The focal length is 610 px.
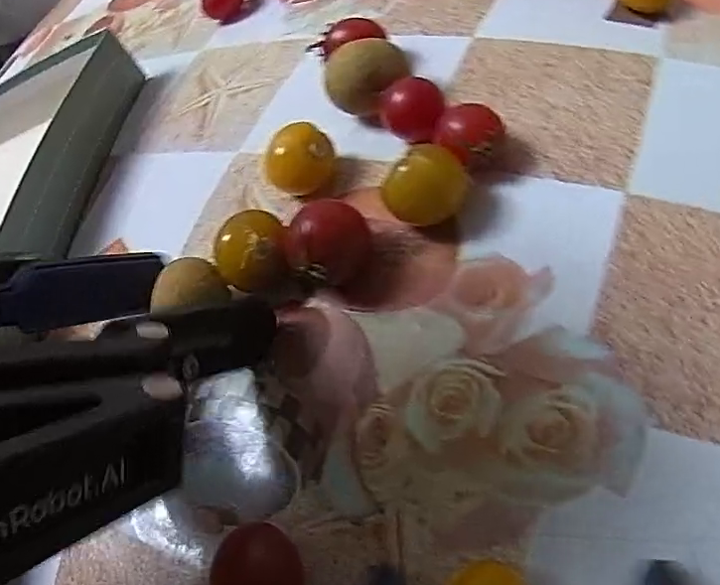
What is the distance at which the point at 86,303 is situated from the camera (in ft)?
0.520

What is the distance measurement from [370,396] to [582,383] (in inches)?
2.01

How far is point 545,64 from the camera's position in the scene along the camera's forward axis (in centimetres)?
18.8

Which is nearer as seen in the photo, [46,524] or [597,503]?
[46,524]

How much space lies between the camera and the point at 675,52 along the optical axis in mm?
175

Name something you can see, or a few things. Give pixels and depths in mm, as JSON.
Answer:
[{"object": "red tomato", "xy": [258, 576], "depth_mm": 119}]

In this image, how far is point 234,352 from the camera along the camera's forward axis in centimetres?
15.2

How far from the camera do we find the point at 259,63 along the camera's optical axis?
24.2 centimetres

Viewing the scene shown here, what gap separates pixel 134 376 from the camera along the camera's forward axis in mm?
104

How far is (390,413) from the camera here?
144mm

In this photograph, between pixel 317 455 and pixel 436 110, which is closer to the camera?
pixel 317 455

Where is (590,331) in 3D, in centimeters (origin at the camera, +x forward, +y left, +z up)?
(13.7, -5.4, -0.8)

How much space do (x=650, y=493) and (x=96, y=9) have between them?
0.431 meters

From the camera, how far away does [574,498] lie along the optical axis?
0.389 feet

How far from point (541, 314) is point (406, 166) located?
0.051 meters

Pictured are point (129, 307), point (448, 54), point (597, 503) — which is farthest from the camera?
point (448, 54)

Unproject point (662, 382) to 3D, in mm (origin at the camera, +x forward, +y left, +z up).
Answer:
(124, -68, -19)

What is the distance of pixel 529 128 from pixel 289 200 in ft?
0.249
